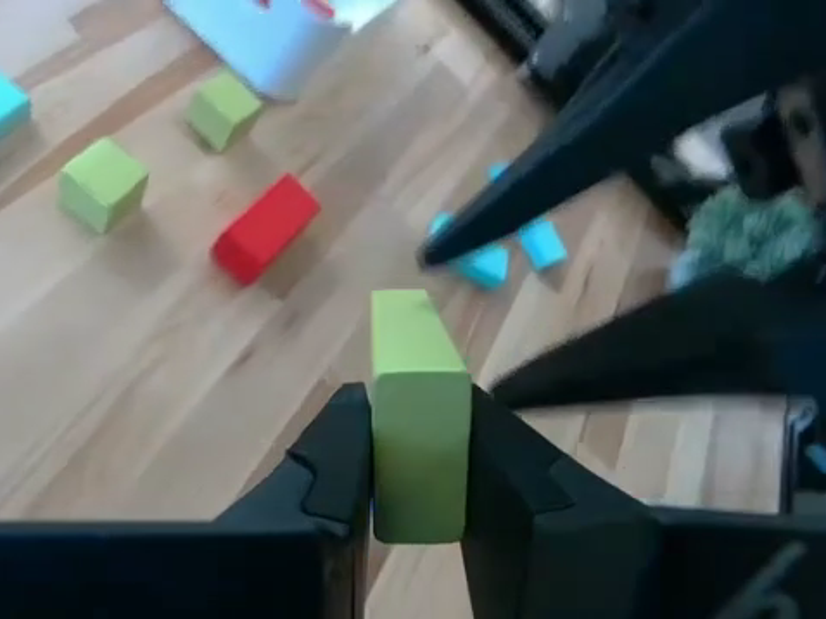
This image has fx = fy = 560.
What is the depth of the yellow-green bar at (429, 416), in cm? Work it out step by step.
True size ≈ 1.5 cm
Edges: (372, 416), (472, 416)
Size in the image = 472 - 372 = 100 px
Depth = focal length × true size / size in the image = 560 × 1.5 / 100 = 8.4 cm
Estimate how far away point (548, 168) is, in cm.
11.3
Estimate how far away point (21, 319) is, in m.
0.253
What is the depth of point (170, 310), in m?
0.288
